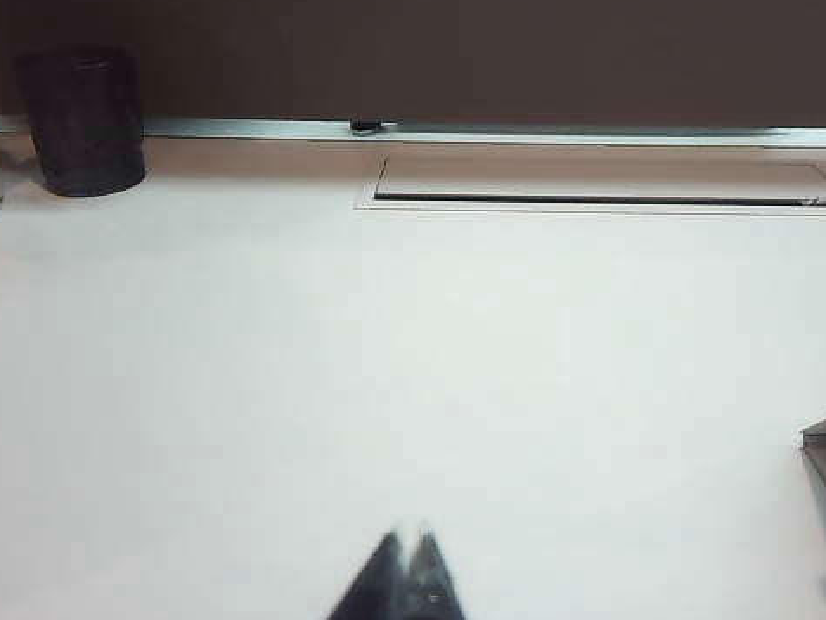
- What's the physical length of the black cup? Answer in cm.
- Somewhere around 11.2 cm.
- Find the depth of the black cup. Answer in cm.
- 59.2 cm from the camera.
